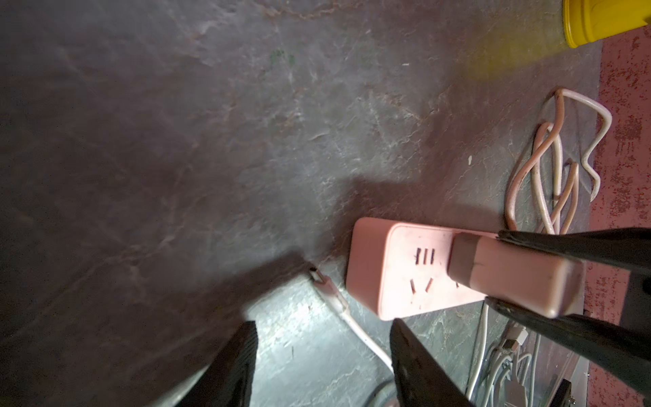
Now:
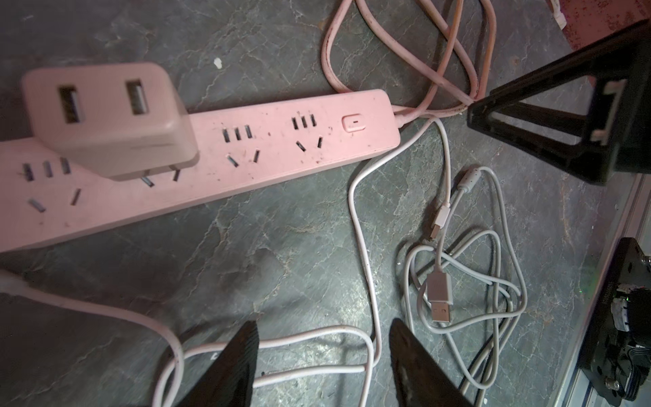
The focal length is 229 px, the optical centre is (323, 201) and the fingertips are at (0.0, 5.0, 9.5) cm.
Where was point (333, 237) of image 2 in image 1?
[469, 327]
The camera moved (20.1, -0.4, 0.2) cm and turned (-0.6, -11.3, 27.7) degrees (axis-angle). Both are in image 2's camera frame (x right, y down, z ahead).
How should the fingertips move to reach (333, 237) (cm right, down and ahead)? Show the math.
Same point in image 1: (469, 327)
Lens distortion: small
Without the rotation = (469, 327) rotated by (0.6, 11.3, -27.7) degrees = (594, 238)
Disparity in x = 594 - 333 = 261 px
Pixels from centre = 594 - 323 = 271 px
Depth = (focal length * move right - pixels from centre * move ahead) / disparity = (229 * 20.1 - 271 * 0.2) / 261 = (4602.9 - 54.2) / 261 = 4548.7 / 261 = 17.4 cm
Right of the camera = (x - centre x) * depth / focal length = (333 - 323) * 17.4 / 229 = 0.8 cm
Down from the camera = (y - centre y) * depth / focal length = (237 - 201) * 17.4 / 229 = 2.7 cm
From the fingertips = (right, down, depth) - fingertips = (0.8, 2.7, 17.4) - (0.0, 5.0, 9.5) = (0.8, -2.3, 7.9) cm
Is that point where the fingertips would close? no
